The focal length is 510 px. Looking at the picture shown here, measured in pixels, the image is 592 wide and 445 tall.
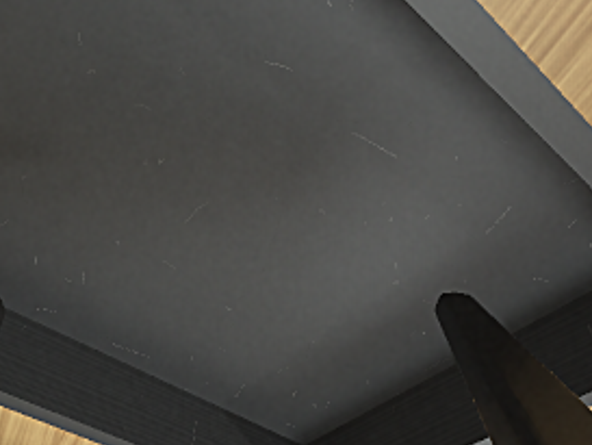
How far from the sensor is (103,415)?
15.8cm

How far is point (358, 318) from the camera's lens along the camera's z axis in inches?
6.83

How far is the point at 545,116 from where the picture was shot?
10.0 centimetres

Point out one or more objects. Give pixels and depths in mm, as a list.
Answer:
- tray [155, 129]: 118 mm

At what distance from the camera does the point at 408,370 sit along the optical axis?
0.640 feet

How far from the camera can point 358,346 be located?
183mm

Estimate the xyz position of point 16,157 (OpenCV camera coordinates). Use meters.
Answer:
(-0.070, -0.016, 0.118)

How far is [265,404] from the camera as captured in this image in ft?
0.661

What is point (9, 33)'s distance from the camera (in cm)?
9.8

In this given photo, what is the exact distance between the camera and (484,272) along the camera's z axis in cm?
16.5
